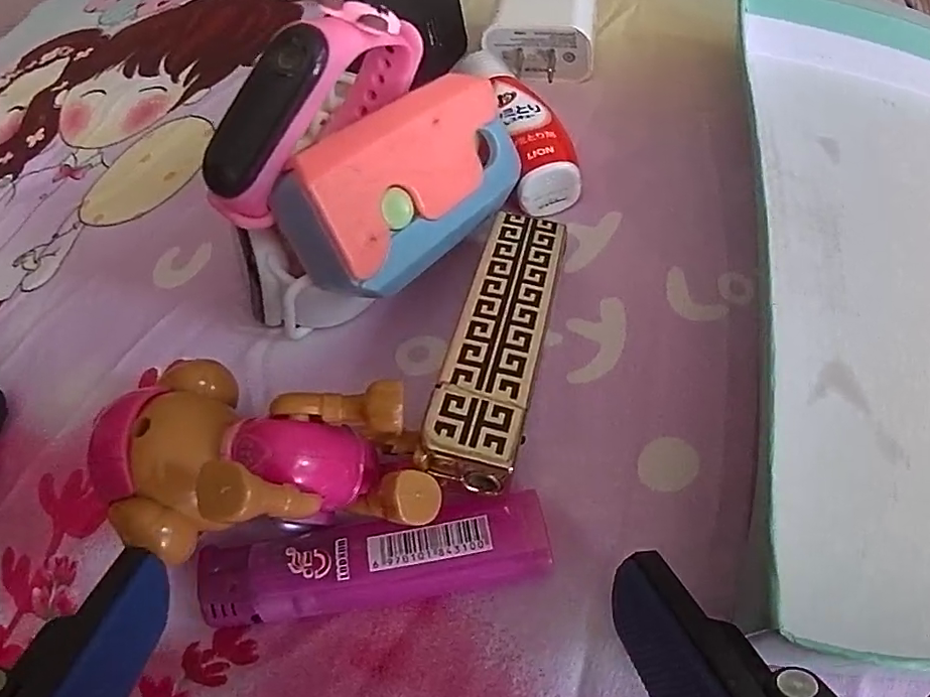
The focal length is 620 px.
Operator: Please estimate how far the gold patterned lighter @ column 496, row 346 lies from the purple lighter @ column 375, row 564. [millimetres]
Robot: 57 mm
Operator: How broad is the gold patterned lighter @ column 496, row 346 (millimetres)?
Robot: 21 mm
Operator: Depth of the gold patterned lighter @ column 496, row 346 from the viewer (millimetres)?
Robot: 144 mm
